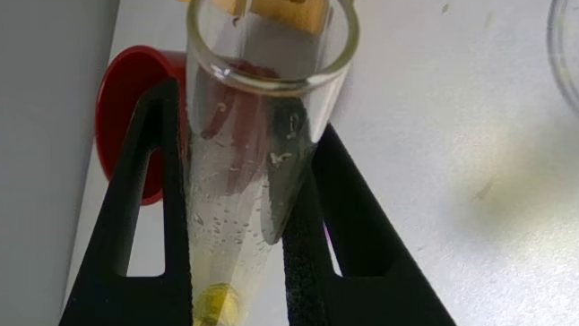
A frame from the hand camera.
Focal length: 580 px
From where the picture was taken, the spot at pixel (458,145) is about 10.9 inches away.
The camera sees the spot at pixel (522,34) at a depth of 10.1 inches.
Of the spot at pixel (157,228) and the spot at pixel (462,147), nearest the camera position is the spot at pixel (462,147).
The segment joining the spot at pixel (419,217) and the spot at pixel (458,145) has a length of 1.5 inches.
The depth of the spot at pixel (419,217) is 11.5 inches.
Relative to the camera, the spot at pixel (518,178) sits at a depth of 10.3 inches.
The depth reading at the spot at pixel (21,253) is 19.0 inches.
